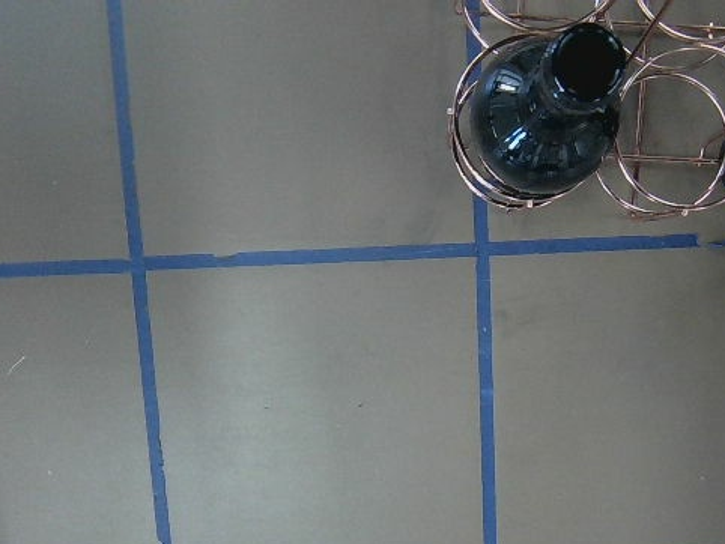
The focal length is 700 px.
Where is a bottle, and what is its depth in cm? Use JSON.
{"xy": [545, 96], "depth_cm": 26.0}
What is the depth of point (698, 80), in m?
0.480
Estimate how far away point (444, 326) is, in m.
0.500
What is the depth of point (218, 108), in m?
0.475
